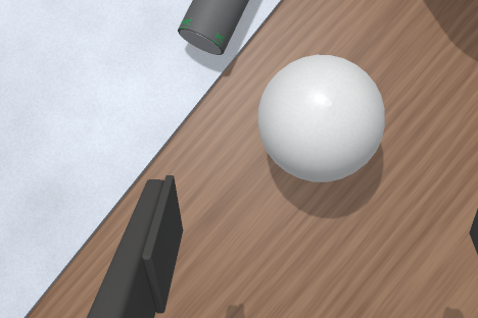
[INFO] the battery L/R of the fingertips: Left.
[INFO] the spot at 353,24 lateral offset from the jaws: Right 1.7 centimeters.
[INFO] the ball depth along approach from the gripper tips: 4.1 centimeters.
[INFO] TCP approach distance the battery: 8.9 centimeters.
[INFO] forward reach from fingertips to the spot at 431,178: 6.1 centimeters.
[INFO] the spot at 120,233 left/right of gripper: Left.
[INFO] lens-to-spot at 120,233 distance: 18.0 centimeters.
